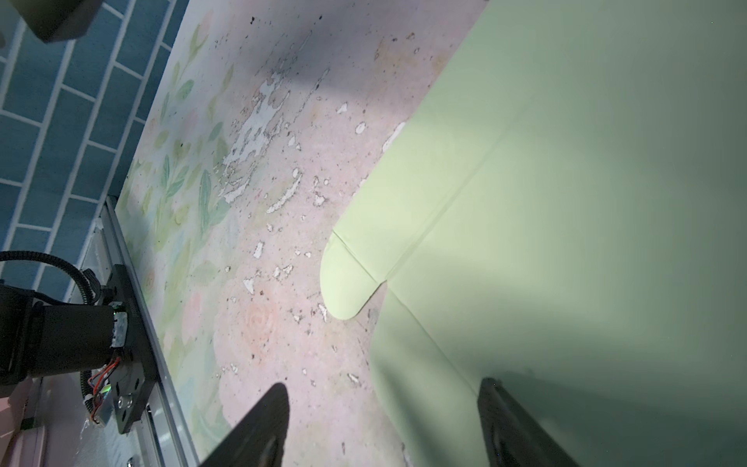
Projected onto the approach axis, the distance from the fingertips to the sheet located at (566,162) comes to 0.037 m.
You point straight at the sheet located at (566,162) after moving 0.070 m to the right and 0.069 m up.
